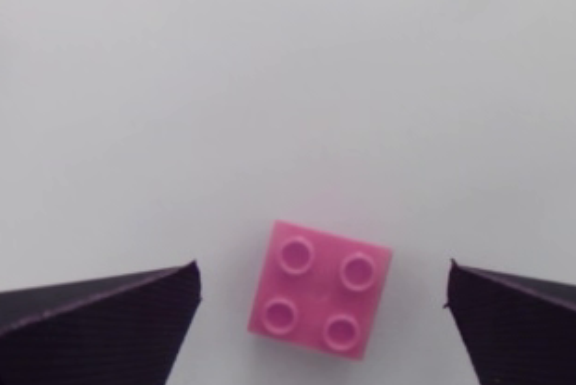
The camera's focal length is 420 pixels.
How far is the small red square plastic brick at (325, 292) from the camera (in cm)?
10.9
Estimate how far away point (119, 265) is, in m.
0.12
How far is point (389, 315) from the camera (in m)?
0.12
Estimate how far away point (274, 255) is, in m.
0.11
